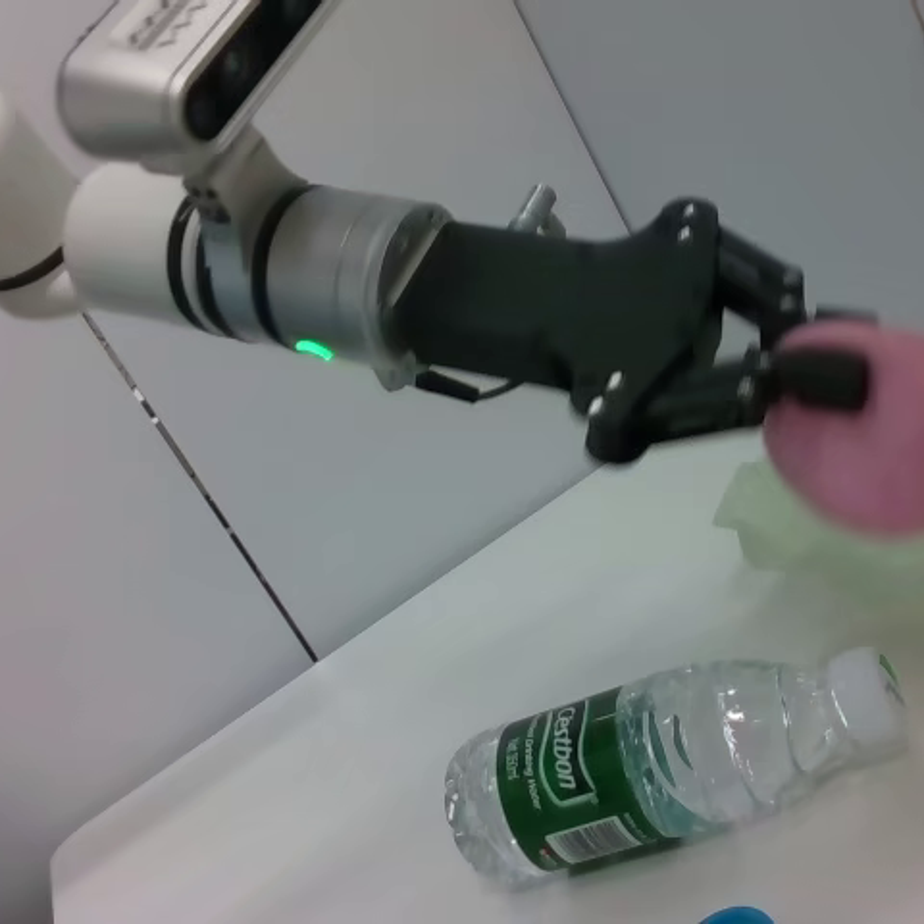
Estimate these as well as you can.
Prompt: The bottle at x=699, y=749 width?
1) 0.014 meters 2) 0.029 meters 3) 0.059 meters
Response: 3) 0.059 meters

